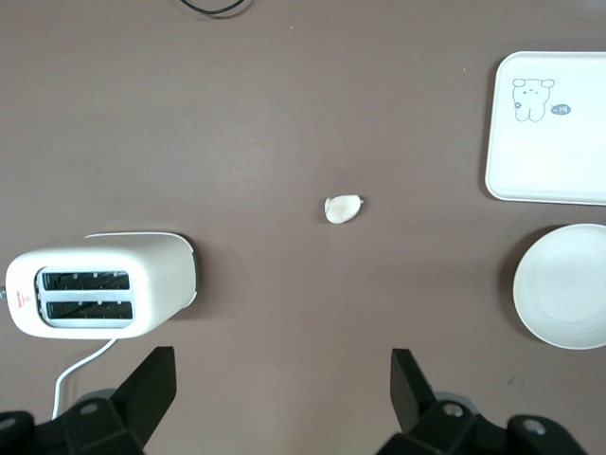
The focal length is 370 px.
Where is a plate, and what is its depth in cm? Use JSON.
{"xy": [561, 274], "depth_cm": 57.7}
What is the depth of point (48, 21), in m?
0.613
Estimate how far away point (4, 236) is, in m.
0.668
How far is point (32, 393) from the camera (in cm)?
70.0
